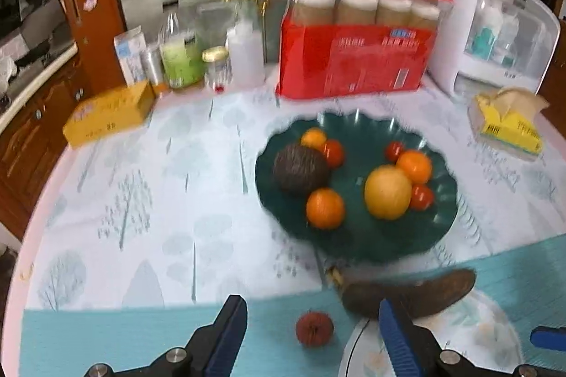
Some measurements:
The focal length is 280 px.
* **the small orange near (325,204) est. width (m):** 0.04
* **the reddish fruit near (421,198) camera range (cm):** 30
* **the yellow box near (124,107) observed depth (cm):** 37
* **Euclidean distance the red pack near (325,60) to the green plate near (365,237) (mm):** 278
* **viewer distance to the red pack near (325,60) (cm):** 37
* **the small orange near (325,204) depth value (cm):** 27
